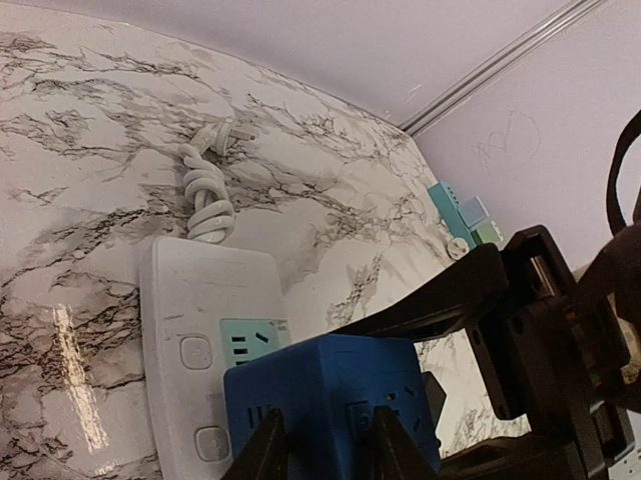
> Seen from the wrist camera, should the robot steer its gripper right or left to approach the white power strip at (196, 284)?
left
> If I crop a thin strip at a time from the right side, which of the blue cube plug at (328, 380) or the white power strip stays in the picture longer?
the white power strip
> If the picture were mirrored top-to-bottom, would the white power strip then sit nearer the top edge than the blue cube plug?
no
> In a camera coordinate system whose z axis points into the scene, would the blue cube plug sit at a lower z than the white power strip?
yes
